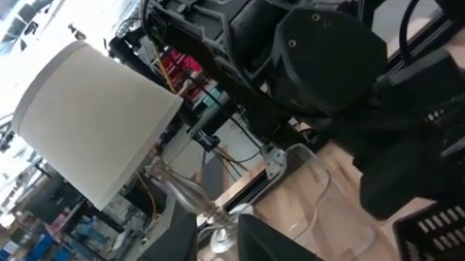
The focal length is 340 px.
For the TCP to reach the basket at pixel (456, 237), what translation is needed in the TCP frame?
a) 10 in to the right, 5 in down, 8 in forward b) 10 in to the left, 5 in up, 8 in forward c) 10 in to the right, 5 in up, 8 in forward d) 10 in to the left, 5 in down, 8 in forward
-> a
